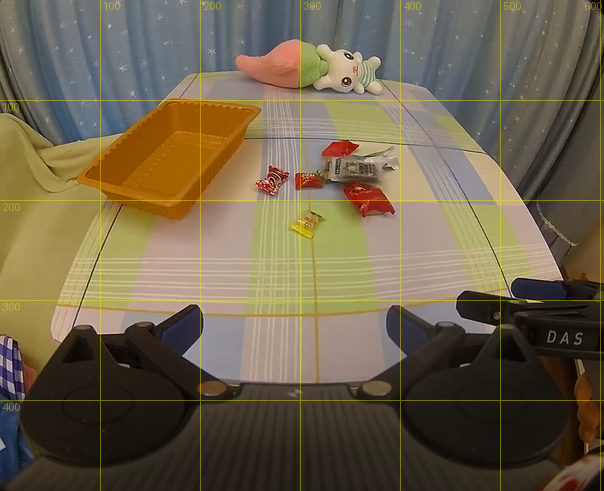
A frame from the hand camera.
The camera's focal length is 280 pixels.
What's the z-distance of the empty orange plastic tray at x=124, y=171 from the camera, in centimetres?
41.9cm
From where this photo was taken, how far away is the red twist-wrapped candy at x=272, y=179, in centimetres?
41.6cm
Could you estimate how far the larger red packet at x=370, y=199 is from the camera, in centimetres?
37.9cm
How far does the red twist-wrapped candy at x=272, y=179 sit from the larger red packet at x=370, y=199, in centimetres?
14.7cm
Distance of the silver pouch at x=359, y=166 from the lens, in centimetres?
42.1cm
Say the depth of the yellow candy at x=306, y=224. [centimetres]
37.1cm
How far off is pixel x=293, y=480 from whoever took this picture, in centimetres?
3.4cm
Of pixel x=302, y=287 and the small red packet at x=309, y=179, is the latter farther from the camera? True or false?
true
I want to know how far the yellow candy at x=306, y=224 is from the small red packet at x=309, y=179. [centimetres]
9.0cm
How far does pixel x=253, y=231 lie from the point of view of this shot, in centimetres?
37.3cm
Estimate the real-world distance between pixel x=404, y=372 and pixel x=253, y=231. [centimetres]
32.3cm
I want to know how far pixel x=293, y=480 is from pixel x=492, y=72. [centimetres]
122.3cm
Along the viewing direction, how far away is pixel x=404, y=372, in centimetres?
6.5cm
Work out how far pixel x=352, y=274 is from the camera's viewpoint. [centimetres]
33.9cm
